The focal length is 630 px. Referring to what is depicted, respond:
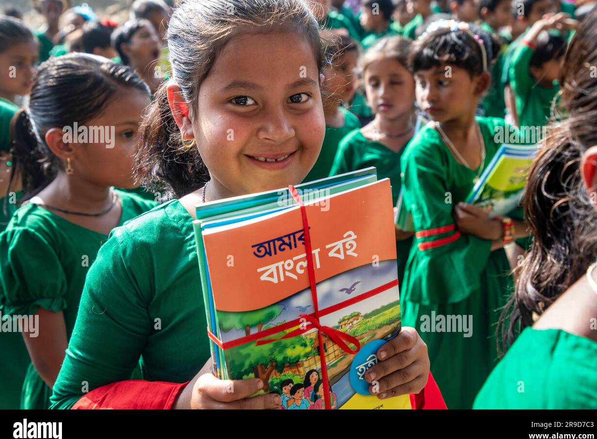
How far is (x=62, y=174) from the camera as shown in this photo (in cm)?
207

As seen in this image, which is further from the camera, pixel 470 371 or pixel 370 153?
pixel 370 153

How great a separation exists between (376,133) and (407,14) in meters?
5.28

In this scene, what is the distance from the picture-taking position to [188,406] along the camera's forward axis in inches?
39.7

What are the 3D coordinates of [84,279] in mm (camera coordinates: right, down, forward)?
(-660, 184, 1946)

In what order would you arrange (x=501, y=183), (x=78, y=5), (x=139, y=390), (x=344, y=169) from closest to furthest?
(x=139, y=390) < (x=501, y=183) < (x=344, y=169) < (x=78, y=5)

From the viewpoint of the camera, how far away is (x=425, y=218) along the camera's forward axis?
2.44 meters

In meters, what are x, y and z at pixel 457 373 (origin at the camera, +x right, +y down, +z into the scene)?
(0.64, 0.62, 2.51)

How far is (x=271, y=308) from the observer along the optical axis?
0.88m

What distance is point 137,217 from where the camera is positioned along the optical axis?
4.07ft

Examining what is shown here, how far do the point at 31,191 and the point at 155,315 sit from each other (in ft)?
4.76

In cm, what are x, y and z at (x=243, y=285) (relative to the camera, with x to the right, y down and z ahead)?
(-7, 9, 86)

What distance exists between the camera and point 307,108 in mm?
1129

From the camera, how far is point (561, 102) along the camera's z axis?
1.04 m

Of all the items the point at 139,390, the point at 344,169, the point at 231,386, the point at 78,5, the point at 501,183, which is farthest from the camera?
the point at 78,5

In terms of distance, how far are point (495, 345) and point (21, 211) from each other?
1855 mm

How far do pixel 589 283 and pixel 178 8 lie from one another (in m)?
0.93

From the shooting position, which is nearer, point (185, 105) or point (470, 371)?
point (185, 105)

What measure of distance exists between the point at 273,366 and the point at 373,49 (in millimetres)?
2842

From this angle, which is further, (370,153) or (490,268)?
(370,153)

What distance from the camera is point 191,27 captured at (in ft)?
3.90

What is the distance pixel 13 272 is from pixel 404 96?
2192 millimetres

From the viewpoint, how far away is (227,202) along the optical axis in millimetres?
871
